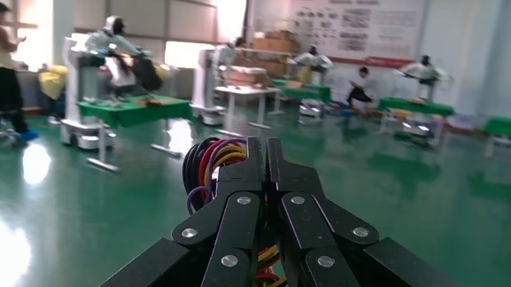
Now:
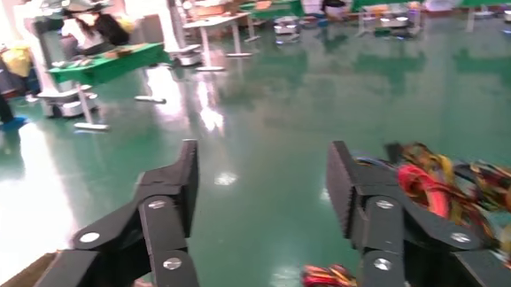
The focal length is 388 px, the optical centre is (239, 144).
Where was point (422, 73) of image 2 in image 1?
[435, 185]
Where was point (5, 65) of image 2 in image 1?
[40, 84]
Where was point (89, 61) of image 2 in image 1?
[119, 104]
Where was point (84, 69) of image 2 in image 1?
[112, 111]
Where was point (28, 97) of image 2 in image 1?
[51, 119]
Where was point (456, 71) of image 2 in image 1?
[468, 191]
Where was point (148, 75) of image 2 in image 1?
[169, 126]
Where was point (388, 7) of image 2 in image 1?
[412, 113]
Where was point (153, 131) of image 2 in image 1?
[159, 184]
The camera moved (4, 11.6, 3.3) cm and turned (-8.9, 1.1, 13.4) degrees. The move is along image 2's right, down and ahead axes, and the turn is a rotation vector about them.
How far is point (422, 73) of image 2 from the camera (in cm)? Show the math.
Match in image 1: (435, 185)
Lens distortion: small
With the camera's turn undone = (435, 185) rotated by (8.9, -1.1, -13.4) degrees = (424, 80)
Parallax in y = 80 − 73 = 7 px, too small to triangulate
Estimated depth ≈ 458.4 cm
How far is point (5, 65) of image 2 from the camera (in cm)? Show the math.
Match in image 1: (40, 84)
Lens distortion: small
With the camera's turn undone = (40, 84) rotated by (8.9, -1.1, -13.4) degrees = (9, 71)
Parallax in y = 71 − 65 = 6 px, too small to triangulate
Estimated depth ≈ 640.6 cm
